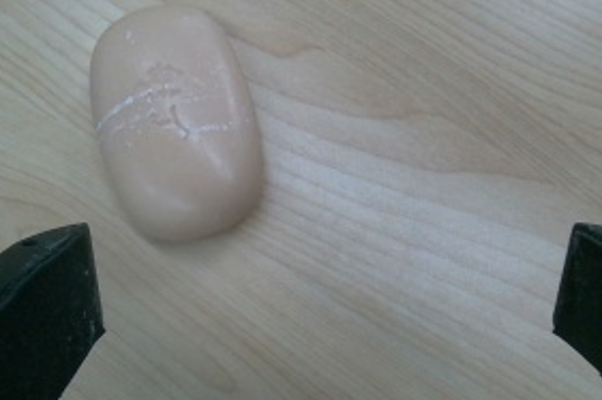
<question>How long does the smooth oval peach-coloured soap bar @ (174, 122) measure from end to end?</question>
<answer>About 0.088m</answer>
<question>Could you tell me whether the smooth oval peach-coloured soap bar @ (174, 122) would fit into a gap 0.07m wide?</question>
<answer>Yes</answer>
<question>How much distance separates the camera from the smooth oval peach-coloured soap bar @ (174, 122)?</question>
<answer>About 0.160m</answer>
